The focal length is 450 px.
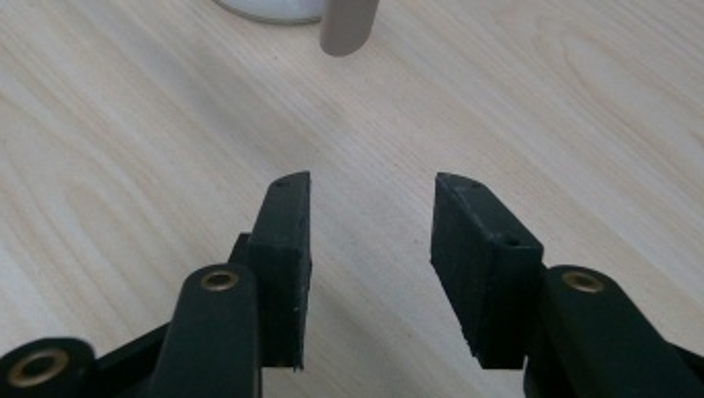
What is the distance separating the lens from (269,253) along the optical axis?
0.072 m

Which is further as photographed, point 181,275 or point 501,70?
point 501,70

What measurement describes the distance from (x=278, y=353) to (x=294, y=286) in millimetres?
13

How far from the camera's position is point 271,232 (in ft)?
0.249

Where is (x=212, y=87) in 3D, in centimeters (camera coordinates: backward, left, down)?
(-15.8, 5.1, -4.1)

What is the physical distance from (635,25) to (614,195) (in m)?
0.098

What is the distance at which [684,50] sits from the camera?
0.706ft

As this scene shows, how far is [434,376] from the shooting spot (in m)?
0.137

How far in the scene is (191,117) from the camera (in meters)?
0.152

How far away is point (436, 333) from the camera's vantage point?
5.59 inches

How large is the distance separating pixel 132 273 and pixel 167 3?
106 mm

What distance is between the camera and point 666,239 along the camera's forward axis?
0.173 m

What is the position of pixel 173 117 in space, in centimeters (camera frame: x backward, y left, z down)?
(-15.0, 6.2, -2.8)

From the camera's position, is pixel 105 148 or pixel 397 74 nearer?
pixel 105 148

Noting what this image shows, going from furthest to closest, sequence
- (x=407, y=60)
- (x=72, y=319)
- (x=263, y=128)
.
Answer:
(x=407, y=60) > (x=263, y=128) > (x=72, y=319)

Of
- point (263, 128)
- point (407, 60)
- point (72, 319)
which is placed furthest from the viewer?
point (407, 60)

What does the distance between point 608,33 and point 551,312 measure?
0.635ft

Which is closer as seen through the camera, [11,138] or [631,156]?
[11,138]

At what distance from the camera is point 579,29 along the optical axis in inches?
8.13

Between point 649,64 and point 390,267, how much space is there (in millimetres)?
161

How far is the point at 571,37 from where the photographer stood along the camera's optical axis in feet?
0.667

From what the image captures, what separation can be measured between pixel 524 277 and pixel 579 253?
10.4 cm

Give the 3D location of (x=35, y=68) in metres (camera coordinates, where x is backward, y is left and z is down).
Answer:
(-0.147, 0.109, -0.045)
